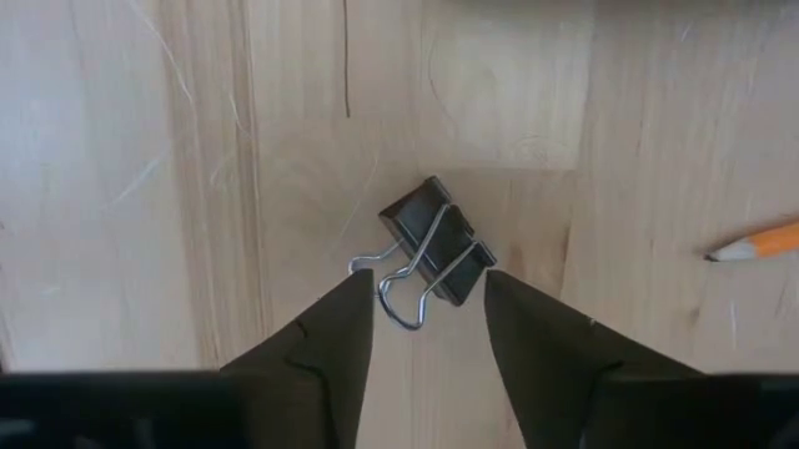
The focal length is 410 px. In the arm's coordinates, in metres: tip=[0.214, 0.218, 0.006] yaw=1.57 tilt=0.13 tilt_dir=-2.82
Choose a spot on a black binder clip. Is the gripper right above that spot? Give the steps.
Black binder clip: at (428, 226)
Where the gripper would land: (437, 286)
Gap right in the picture ≈ -0.003 m
Gap up in the picture ≈ 0.018 m
Picture right, in the arm's axes = (cos(yaw), sin(yaw)) = (cos(1.57), sin(1.57)) = (0.001, 1.000)
Picture up, in the arm's axes = (-sin(yaw), cos(yaw)) = (-1.000, 0.001)
Move = gap right × picture right + gap up × picture up = -0.003 × (0.001, 1.000) + 0.018 × (-1.000, 0.001) = (-0.018, -0.003) m
Target = tip + move = (0.214, 0.218) + (-0.018, -0.003) = (0.196, 0.215) m
Length of the move = √((-0.018)² + (-0.003)²) = 0.018 m
Lined up (within 0.02 m)? 0.018 < 0.02, so yes
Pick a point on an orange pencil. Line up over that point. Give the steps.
Orange pencil: at (772, 242)
Where the gripper would land: (437, 286)
Gap right in the picture ≈ 0.099 m
Gap up in the picture ≈ 0.011 m
Picture right, in the arm's axes = (cos(yaw), sin(yaw)) = (cos(1.57), sin(1.57)) = (0.001, 1.000)
Picture up, in the arm's axes = (-sin(yaw), cos(yaw)) = (-1.000, 0.001)
Move = gap right × picture right + gap up × picture up = 0.099 × (0.001, 1.000) + 0.011 × (-1.000, 0.001) = (-0.011, 0.099) m
Target = tip + move = (0.214, 0.218) + (-0.011, 0.099) = (0.203, 0.317) m
Length of the move = √((-0.011)² + 0.099²) = 0.100 m
Lined up before the move (within 0.02 m)? 0.100 ≥ 0.02, so no
